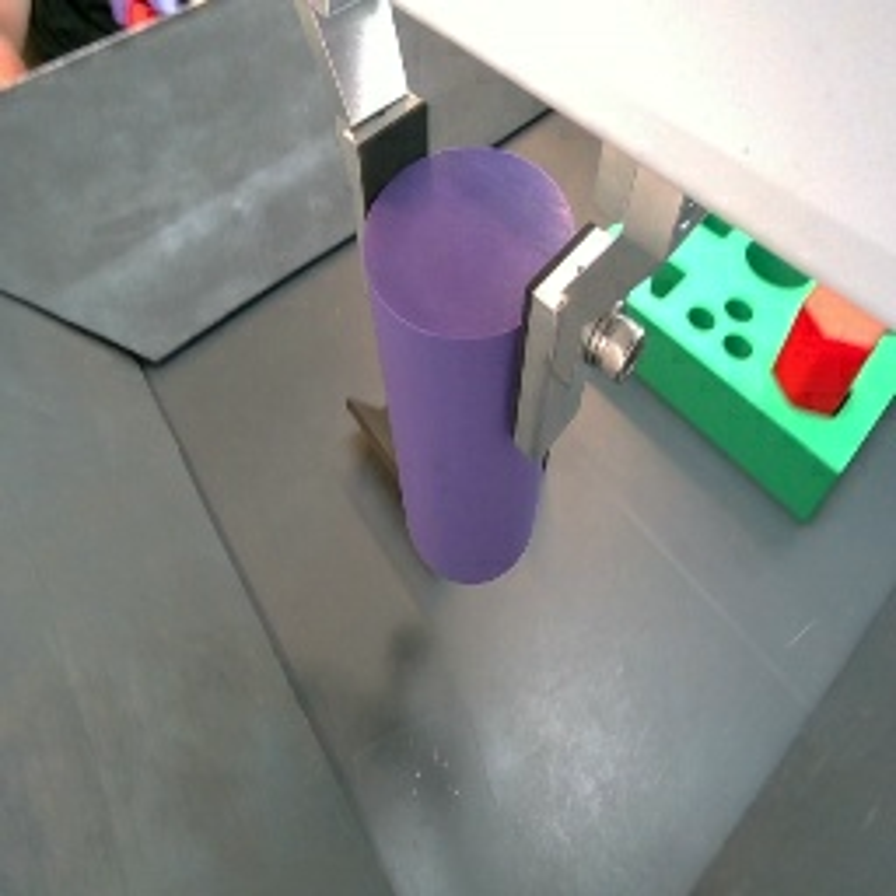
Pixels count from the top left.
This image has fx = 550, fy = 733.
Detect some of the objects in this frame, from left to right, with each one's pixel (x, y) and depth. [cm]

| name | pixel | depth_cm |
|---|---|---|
| green block with holes | [719, 313] | 42.7 |
| red hexagonal block | [831, 337] | 34.4 |

